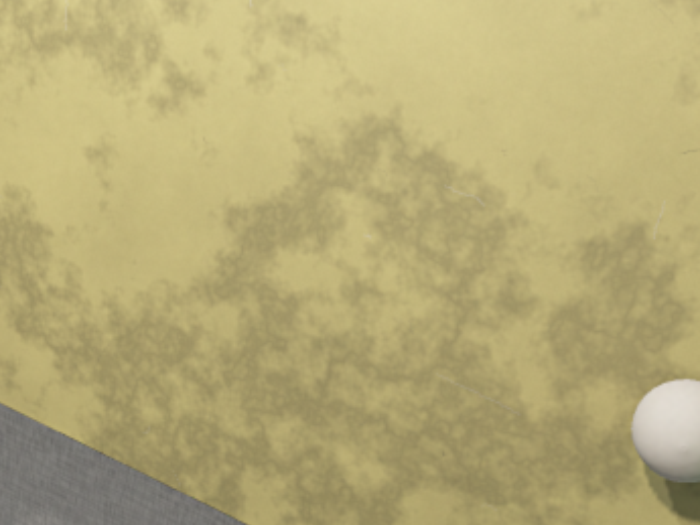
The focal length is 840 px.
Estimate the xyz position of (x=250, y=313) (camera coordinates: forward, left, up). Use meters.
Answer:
(0.432, 0.051, -0.027)

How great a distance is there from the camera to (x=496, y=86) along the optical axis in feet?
1.209

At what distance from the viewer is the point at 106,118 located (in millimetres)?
449

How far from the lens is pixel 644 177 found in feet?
1.146

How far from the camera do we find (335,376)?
1.372 ft

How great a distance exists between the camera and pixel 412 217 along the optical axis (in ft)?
1.284

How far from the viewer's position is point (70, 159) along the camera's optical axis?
461 millimetres

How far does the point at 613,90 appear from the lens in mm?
350

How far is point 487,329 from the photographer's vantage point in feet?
1.260

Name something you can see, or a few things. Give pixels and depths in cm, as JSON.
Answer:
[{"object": "ball", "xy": [686, 430], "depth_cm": 31.5}]
